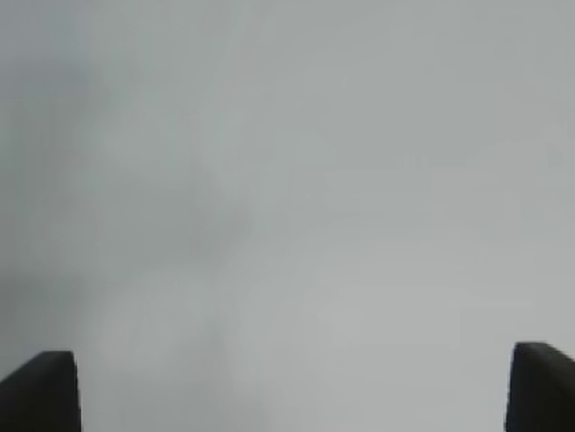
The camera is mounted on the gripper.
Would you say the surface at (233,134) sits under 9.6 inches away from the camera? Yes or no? No
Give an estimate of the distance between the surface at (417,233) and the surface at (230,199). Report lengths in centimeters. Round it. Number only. 12
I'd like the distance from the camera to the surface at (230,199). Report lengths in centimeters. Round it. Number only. 45
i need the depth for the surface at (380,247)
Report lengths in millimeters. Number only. 428
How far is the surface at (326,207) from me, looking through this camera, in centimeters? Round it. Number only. 44
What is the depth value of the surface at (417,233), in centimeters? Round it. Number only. 43
